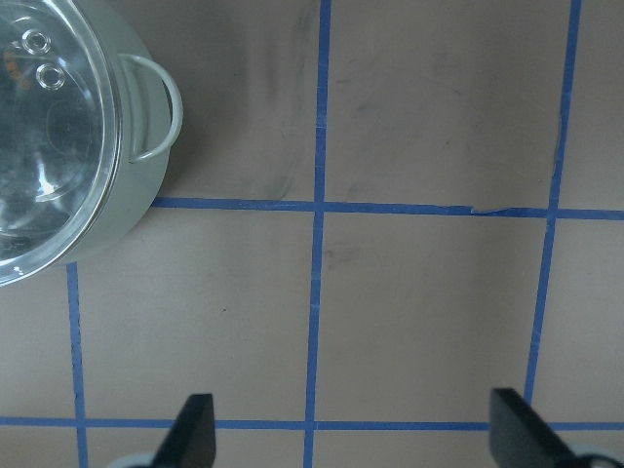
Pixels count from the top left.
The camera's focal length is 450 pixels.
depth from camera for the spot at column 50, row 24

The camera is 13.7 inches from the spot at column 50, row 24.

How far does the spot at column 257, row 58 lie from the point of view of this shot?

That's 16.3 inches.

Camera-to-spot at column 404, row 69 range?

The camera is 16.6 inches from the spot at column 404, row 69.

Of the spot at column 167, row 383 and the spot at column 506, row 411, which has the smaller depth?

Going with the spot at column 506, row 411.

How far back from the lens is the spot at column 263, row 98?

Depth: 16.6 inches.

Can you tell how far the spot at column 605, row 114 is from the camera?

Somewhere near 17.1 inches.

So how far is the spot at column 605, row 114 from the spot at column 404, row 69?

That's roughly 8.0 inches.

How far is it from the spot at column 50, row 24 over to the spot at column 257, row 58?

~6.6 inches

